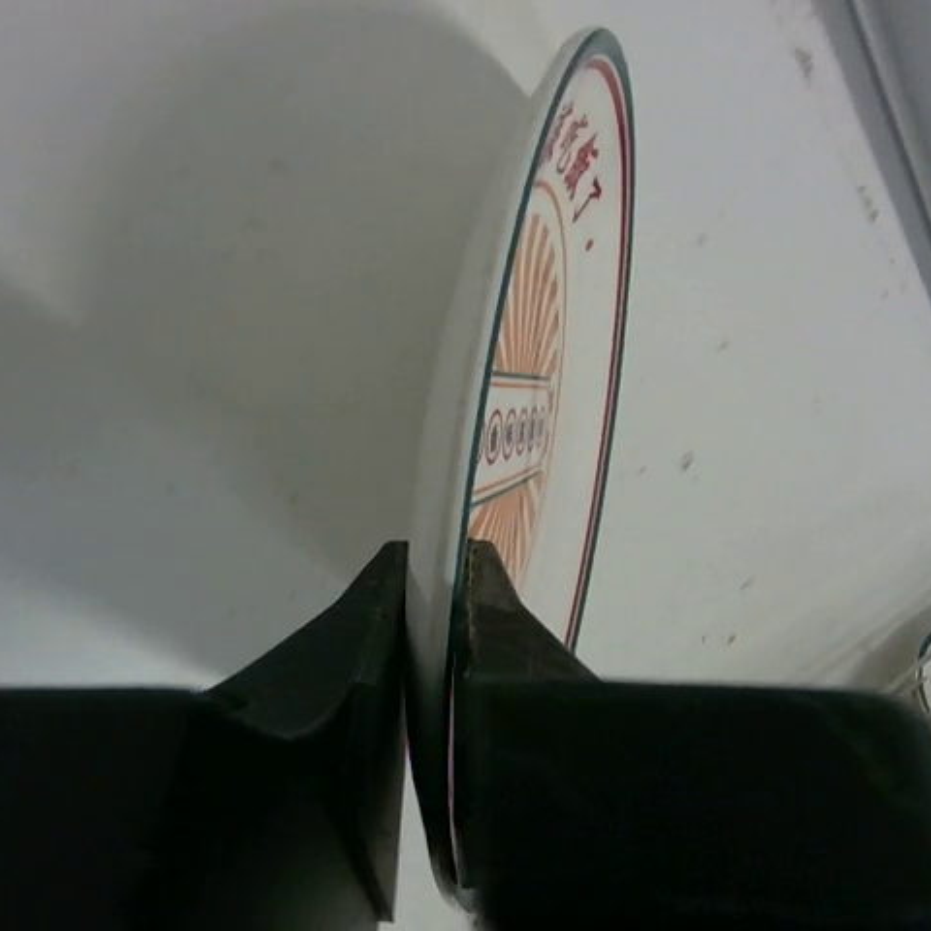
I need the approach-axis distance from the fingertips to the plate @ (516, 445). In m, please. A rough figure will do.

0.05 metres

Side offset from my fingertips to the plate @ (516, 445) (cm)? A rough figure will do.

2 centimetres to the right

